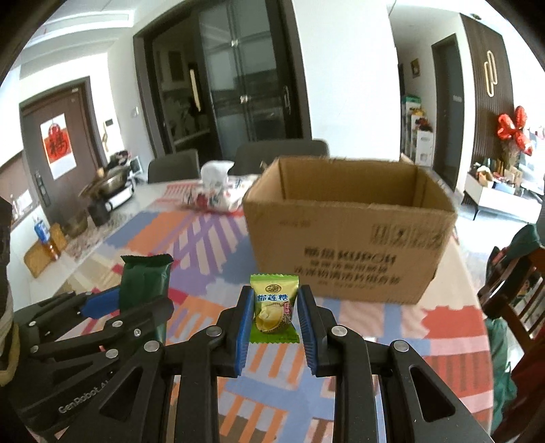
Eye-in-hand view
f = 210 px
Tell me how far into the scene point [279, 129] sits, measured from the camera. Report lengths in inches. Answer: 56.2
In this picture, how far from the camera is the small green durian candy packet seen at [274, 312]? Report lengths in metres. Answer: 0.106
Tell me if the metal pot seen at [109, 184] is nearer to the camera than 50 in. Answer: yes
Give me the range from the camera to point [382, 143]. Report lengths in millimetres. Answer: 1162
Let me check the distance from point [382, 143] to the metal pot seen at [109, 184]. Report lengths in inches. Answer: 61.1
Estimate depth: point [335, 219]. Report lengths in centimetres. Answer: 19.5
